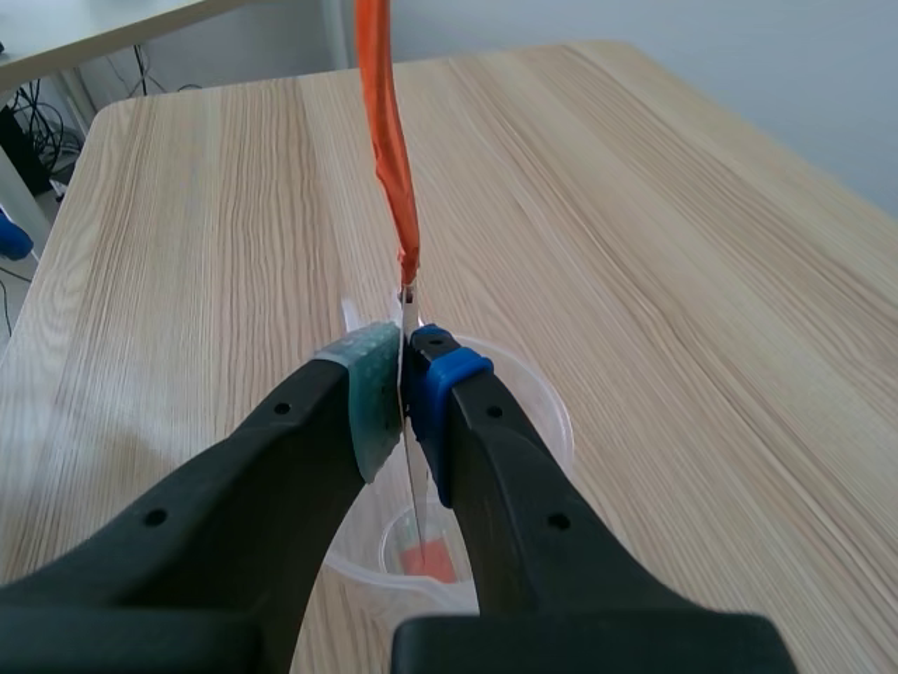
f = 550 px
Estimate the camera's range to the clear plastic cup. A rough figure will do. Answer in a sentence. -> It's roughly 24 cm from the lens.
